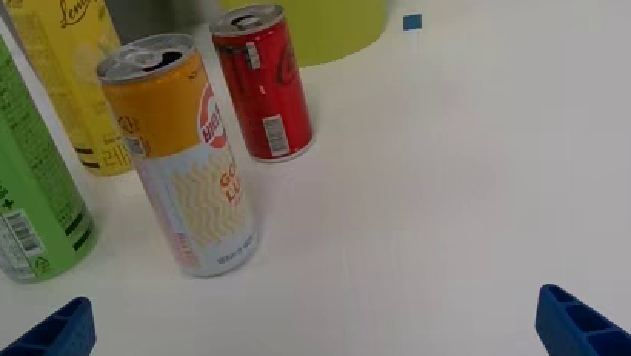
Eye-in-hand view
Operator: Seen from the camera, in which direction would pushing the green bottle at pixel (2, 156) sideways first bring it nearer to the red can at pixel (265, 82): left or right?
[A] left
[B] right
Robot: [B]
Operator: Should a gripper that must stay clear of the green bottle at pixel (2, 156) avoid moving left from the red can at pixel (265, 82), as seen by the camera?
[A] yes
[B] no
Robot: [A]
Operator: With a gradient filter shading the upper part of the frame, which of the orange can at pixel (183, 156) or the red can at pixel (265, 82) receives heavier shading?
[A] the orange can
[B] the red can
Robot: [B]
